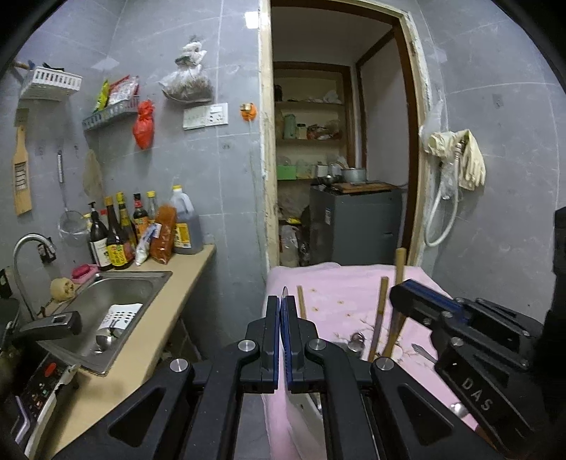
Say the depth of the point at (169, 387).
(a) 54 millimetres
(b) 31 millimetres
(a) 54 millimetres
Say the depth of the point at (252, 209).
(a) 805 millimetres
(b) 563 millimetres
(a) 805 millimetres
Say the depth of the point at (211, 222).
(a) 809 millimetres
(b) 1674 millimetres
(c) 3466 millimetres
(a) 809 millimetres
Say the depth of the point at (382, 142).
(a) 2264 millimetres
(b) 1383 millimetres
(b) 1383 millimetres
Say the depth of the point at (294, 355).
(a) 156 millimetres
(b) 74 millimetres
(b) 74 millimetres
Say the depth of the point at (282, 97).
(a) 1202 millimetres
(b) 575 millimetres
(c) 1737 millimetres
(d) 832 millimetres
(c) 1737 millimetres
